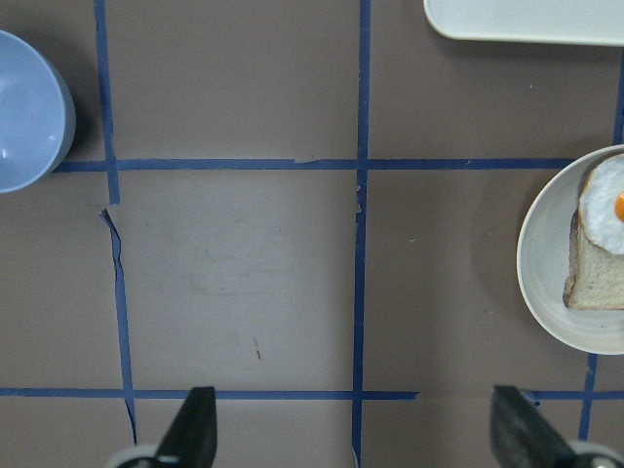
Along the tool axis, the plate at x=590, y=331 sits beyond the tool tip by 0.284m.
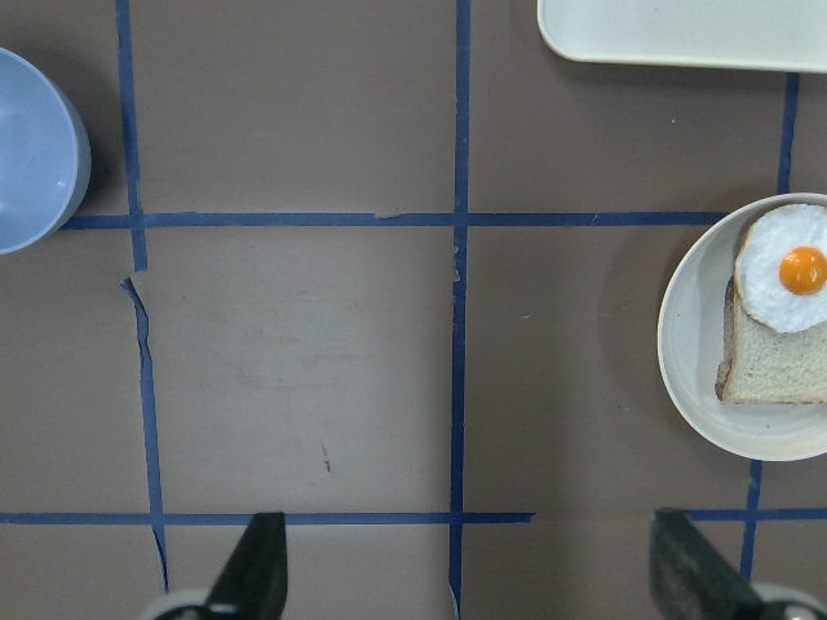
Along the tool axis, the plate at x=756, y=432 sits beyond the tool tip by 0.301m.
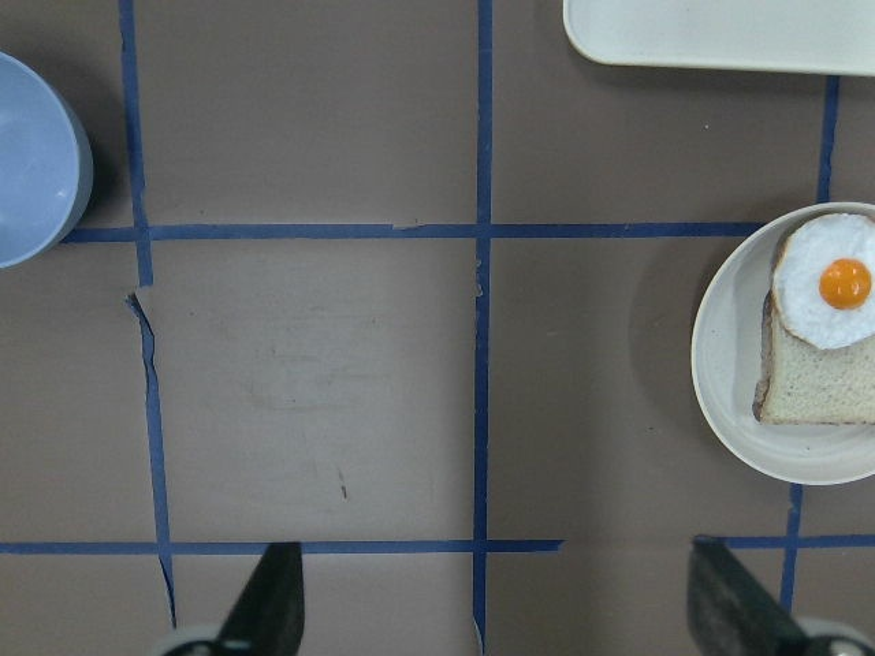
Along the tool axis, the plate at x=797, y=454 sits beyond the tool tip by 0.302m.
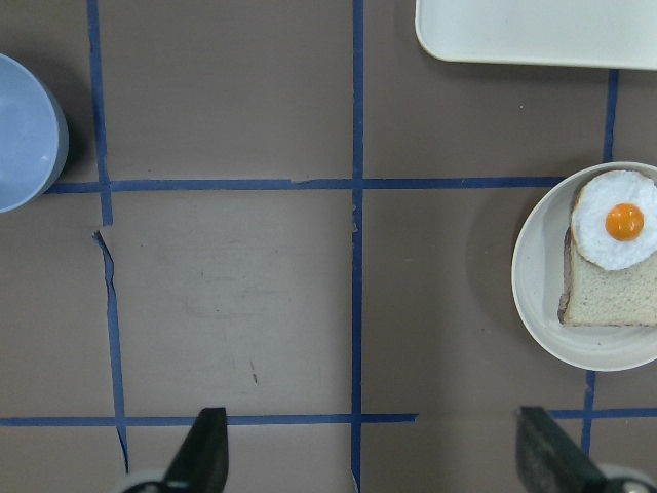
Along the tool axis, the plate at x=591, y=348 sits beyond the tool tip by 0.307m.
